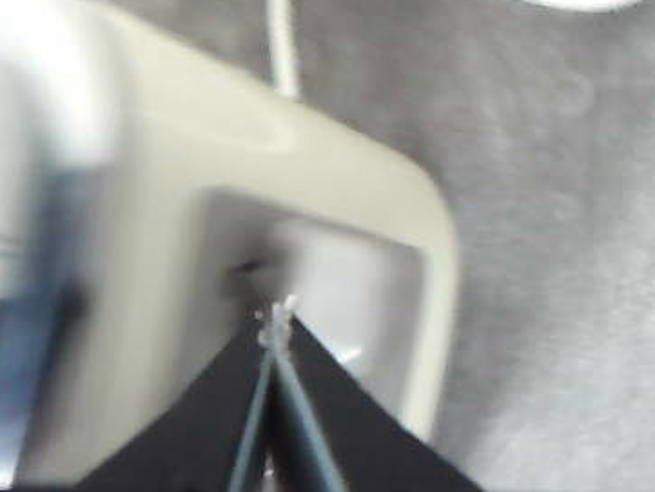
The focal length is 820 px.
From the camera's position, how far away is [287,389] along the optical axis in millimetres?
108

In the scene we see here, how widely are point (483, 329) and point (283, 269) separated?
122mm

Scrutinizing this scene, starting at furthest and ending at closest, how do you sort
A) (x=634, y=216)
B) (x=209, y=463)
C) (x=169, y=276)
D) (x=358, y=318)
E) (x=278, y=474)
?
(x=634, y=216)
(x=358, y=318)
(x=169, y=276)
(x=278, y=474)
(x=209, y=463)

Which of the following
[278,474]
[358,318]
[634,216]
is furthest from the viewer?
[634,216]

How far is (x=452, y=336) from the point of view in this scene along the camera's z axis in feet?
0.929

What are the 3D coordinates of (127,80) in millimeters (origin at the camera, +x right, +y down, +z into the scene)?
(-36, -30, 143)

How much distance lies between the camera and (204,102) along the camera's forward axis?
0.534 feet

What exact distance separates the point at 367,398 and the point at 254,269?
0.068m

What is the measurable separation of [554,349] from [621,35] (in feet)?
0.338

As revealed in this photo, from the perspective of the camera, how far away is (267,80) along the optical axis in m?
0.348

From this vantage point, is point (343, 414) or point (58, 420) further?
point (58, 420)

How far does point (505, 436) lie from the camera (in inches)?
10.67

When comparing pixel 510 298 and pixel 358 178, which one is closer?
pixel 358 178

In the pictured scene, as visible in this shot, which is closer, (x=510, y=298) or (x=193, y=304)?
(x=193, y=304)

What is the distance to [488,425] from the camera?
0.899 ft

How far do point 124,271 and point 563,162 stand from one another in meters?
0.175

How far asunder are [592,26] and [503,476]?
0.148m

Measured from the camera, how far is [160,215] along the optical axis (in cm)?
14.4

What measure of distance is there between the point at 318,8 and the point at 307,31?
0.011 metres

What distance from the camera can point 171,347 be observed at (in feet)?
0.495

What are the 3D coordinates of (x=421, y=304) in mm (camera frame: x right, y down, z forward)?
(27, 17, 239)

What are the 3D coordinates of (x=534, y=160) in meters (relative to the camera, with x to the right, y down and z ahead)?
(0.069, -0.029, 0.275)

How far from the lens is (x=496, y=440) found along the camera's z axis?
0.273m
